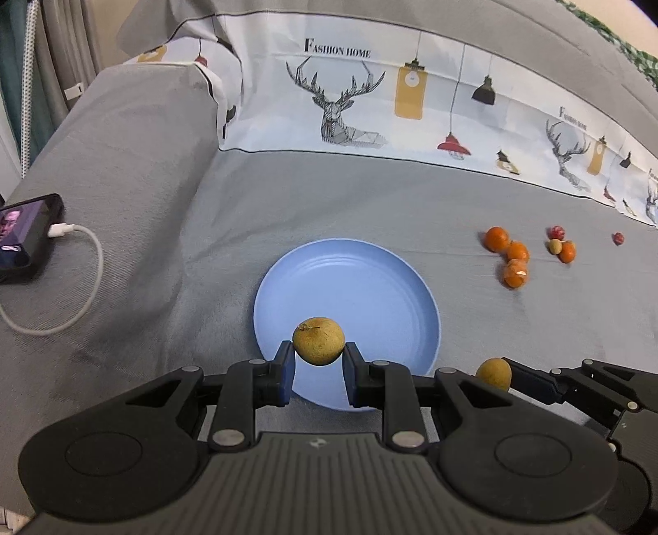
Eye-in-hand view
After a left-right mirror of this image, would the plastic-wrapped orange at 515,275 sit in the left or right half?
left
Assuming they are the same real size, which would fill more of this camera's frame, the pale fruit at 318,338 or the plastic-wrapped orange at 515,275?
the pale fruit
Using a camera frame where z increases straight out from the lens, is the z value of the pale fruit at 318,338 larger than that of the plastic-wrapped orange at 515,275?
no
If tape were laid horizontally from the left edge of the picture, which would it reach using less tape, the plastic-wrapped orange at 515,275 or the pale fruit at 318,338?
the pale fruit
